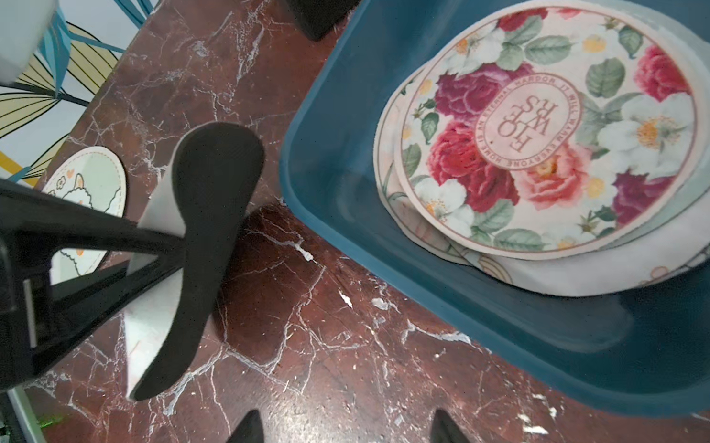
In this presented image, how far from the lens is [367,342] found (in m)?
0.236

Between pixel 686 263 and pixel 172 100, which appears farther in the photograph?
pixel 172 100

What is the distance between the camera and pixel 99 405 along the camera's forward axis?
0.967ft

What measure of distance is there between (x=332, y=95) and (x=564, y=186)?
161 mm

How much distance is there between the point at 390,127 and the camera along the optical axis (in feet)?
0.900

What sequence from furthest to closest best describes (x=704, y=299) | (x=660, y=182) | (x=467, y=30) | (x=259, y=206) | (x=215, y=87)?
(x=215, y=87) → (x=259, y=206) → (x=467, y=30) → (x=660, y=182) → (x=704, y=299)

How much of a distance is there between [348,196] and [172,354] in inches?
6.34

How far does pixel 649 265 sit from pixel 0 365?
0.962ft

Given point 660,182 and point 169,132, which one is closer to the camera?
point 660,182

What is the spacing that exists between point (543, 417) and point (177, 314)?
0.723 ft

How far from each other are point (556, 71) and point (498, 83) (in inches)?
1.37

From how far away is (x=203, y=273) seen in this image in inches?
7.67

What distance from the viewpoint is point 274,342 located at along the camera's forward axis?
259 millimetres

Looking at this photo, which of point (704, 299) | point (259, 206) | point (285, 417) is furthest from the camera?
point (259, 206)

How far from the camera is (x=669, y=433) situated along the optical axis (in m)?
0.174

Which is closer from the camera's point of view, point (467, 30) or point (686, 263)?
point (686, 263)

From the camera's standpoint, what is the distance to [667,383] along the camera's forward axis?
134mm

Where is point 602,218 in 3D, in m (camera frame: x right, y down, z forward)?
(0.142, -0.001, 0.191)

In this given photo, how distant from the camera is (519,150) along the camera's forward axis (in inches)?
8.62

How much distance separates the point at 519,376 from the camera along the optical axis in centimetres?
20.1

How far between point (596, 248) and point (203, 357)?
0.302 m

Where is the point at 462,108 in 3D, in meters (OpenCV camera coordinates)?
(0.077, -0.076, 0.244)

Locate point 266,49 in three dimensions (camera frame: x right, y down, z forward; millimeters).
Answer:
(-98, -176, 362)
